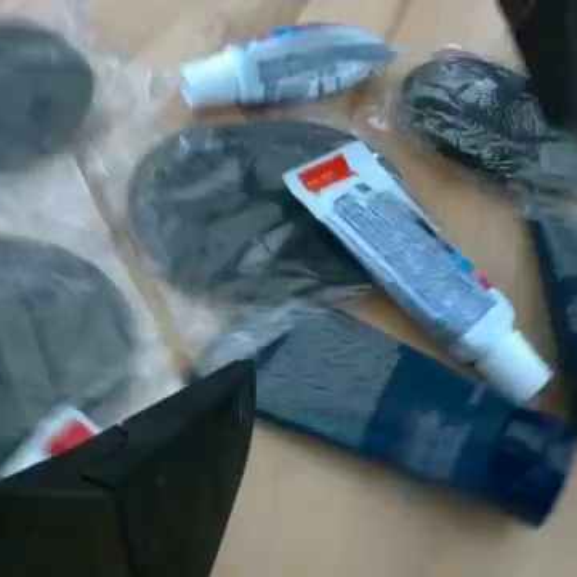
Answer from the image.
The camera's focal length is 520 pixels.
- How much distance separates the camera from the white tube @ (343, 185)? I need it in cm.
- I'd estimate 17.5 centimetres.
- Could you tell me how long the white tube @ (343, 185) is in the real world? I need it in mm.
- I make the white tube @ (343, 185) about 103 millimetres.
